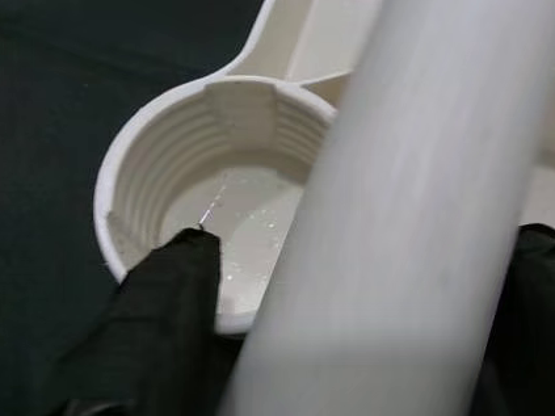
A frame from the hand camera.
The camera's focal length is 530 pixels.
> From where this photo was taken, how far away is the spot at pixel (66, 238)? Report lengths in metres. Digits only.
0.128
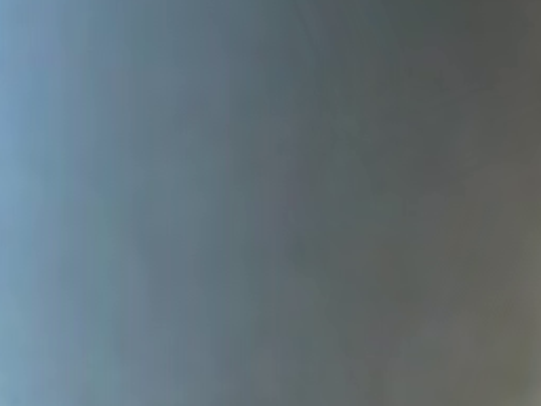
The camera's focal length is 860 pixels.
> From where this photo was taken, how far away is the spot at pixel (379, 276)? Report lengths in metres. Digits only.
0.044
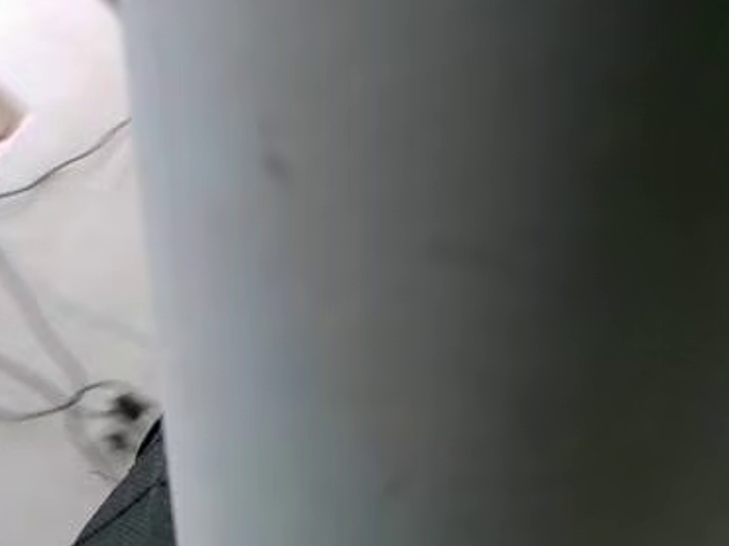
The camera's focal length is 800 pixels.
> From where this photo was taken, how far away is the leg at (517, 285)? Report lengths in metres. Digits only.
0.044
